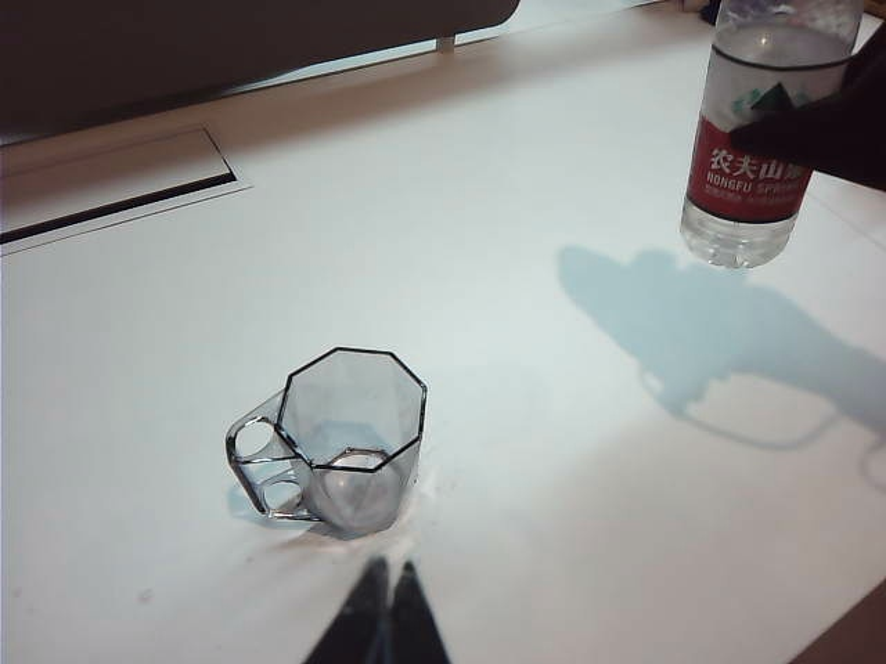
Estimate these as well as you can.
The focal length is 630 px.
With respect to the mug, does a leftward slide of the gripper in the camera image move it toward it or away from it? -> Toward it
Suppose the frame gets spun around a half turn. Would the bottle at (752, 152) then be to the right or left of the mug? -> Left
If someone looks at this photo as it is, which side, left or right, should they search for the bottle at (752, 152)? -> Right
